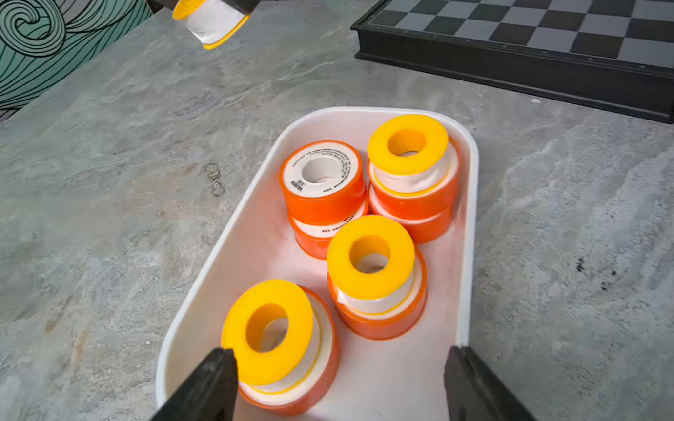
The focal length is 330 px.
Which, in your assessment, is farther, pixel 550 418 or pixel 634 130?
pixel 634 130

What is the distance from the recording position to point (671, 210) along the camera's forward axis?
0.824ft

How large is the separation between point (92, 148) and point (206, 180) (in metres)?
0.21

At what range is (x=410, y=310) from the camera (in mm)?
216

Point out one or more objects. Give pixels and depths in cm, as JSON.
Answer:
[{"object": "storage box", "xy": [391, 375], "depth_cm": 22.1}]

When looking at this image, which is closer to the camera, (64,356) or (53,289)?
(64,356)

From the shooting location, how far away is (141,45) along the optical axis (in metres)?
0.63

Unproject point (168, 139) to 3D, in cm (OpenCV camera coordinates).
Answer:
(-22.1, -8.8, 42.1)

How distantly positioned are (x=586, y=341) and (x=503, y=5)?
1.197 ft

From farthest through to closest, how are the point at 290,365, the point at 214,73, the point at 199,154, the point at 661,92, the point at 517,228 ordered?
1. the point at 214,73
2. the point at 199,154
3. the point at 661,92
4. the point at 517,228
5. the point at 290,365

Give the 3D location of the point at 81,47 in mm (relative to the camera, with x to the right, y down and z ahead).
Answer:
(-529, -317, 648)

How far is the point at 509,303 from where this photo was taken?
0.23m

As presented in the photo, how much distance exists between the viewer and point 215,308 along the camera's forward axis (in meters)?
0.22

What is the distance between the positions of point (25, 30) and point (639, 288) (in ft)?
3.03

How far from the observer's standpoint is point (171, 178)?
375 mm

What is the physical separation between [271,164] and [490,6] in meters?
0.34

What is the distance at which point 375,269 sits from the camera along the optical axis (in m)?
0.24

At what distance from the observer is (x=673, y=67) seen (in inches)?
11.05
